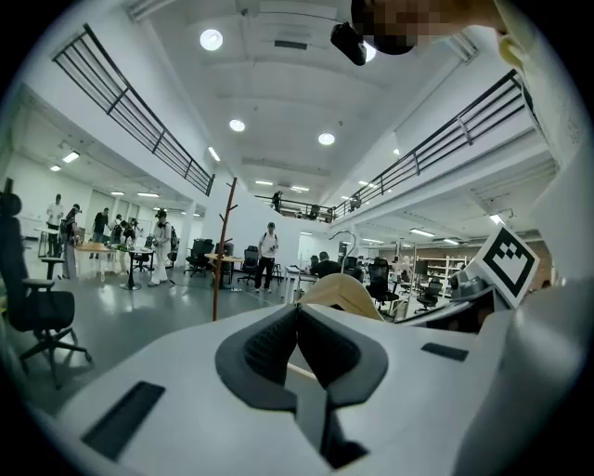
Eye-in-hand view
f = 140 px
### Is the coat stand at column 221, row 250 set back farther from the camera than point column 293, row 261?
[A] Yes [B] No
[B]

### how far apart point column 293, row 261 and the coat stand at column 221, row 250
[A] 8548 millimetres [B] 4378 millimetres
[B]

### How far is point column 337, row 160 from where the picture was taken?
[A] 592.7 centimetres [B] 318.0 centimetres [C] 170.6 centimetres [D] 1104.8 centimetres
[A]

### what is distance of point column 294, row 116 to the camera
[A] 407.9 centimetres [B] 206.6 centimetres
[A]

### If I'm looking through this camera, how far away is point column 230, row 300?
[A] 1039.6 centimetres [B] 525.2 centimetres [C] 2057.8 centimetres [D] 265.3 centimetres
[D]

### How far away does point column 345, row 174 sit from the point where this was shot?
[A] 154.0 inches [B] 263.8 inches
[B]

